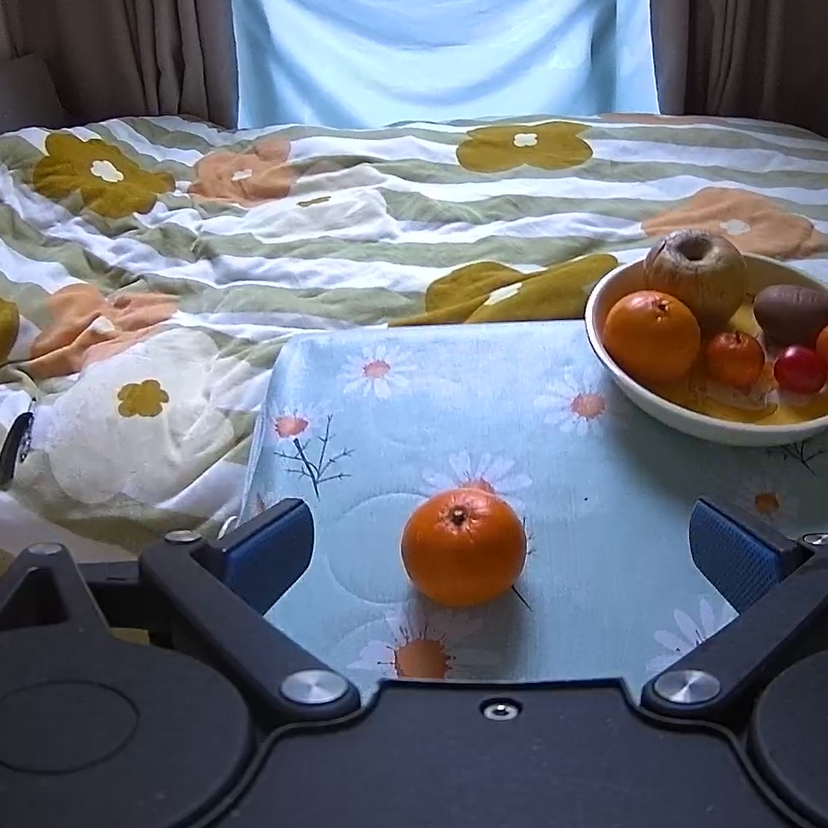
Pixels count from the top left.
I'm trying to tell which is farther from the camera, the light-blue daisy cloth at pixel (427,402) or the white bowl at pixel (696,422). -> The light-blue daisy cloth
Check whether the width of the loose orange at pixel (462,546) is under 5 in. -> Yep
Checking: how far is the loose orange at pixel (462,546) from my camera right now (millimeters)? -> Approx. 267 mm
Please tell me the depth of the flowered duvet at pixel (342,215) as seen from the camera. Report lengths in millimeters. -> Approx. 1018 mm
